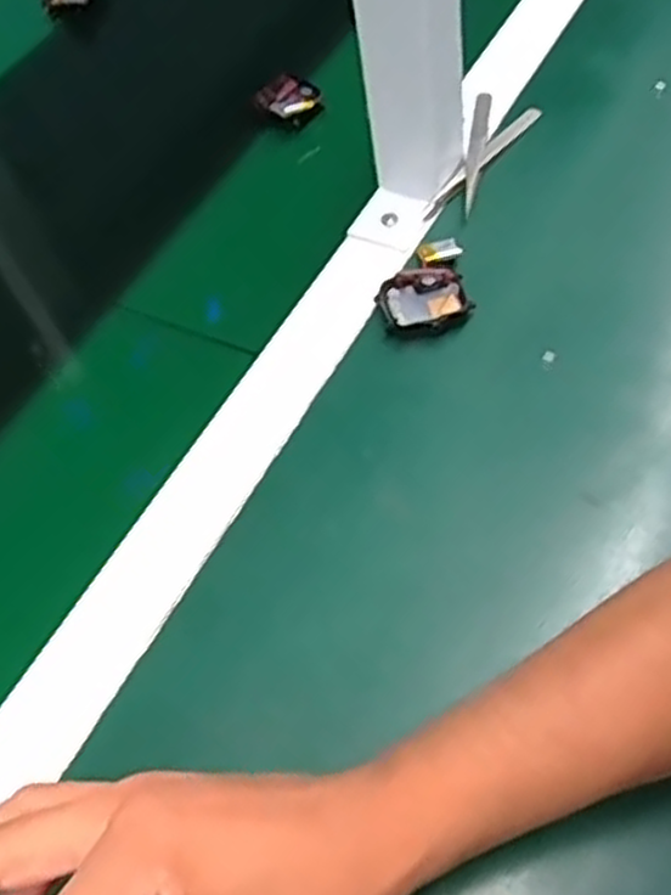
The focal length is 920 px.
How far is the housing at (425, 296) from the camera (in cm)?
49.2
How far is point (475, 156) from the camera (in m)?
0.546
